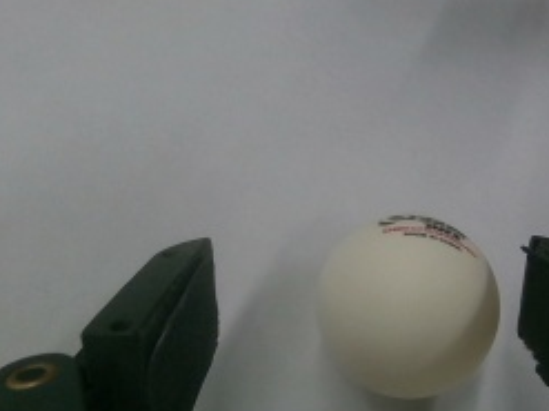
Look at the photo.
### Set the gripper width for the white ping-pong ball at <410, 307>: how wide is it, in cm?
approx. 4 cm

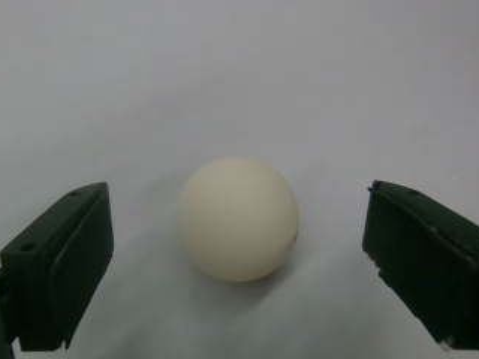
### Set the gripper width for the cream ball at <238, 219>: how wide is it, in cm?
approx. 4 cm

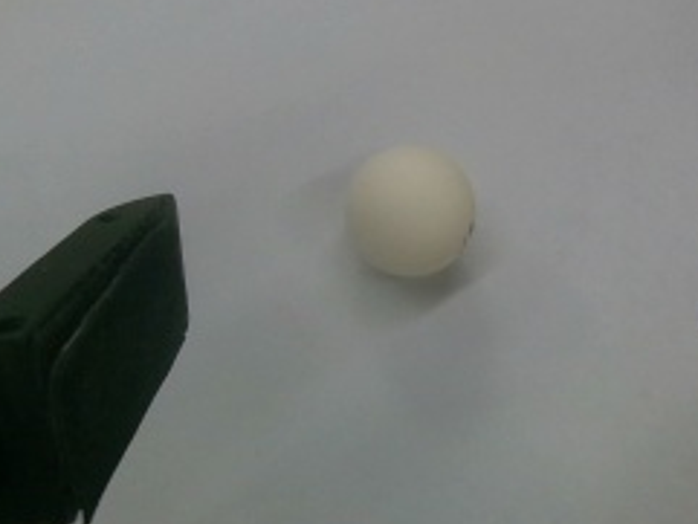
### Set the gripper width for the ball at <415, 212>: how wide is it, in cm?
approx. 4 cm

